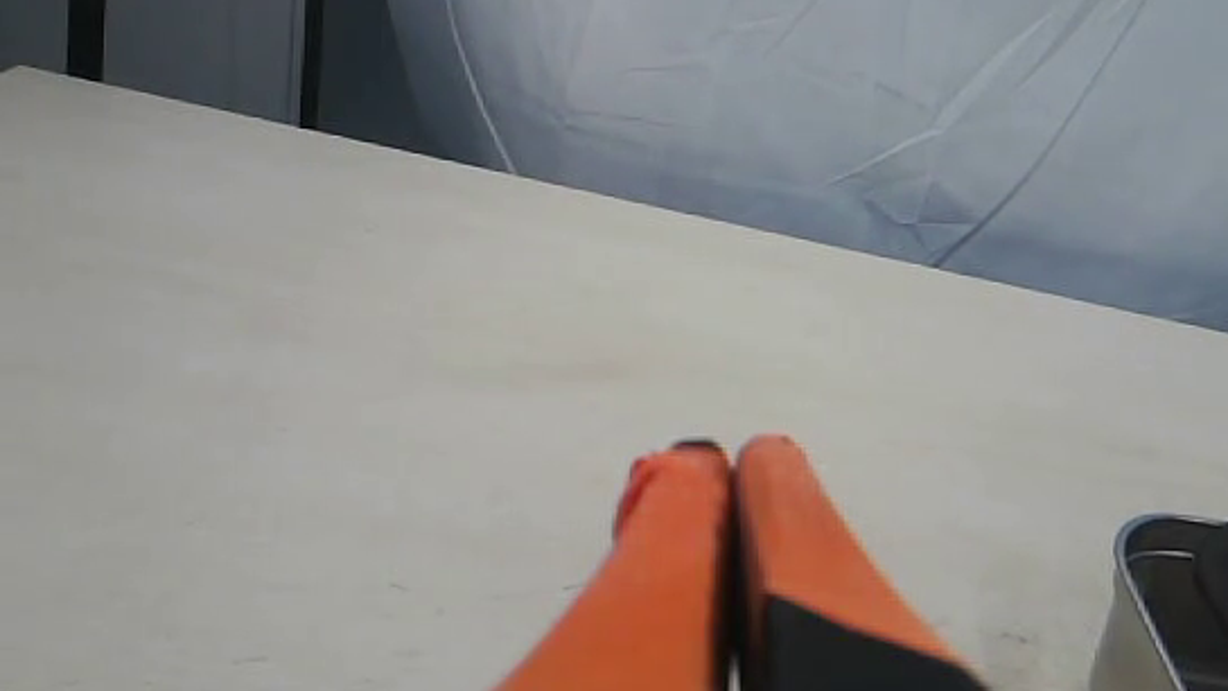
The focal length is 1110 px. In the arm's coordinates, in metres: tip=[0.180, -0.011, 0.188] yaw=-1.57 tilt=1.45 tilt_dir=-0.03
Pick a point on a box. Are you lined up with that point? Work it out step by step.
Box: at (1154, 642)
Going straight down, the gripper lands: below the image
Gap right in the image ≈ 0.186 m
Gap up in the image ≈ 0.165 m
Image right, in the arm's axes = (cos(yaw), sin(yaw)) = (cos(-1.57), sin(-1.57)) = (0.001, -1.000)
Image up, in the arm's axes = (-sin(yaw), cos(yaw)) = (1.000, 0.001)
Move = gap right * image right + gap up * image up = 0.186 * (0.001, -1.000) + 0.165 * (1.000, 0.001) = (0.165, -0.186) m
Target = tip + move = (0.180, -0.011) + (0.165, -0.186) = (0.345, -0.197) m
Distance to move = sqrt(0.165^2 + (-0.186)^2) = 0.249 m
Lined up (within 0.02 m)? 0.249 >= 0.02, so no
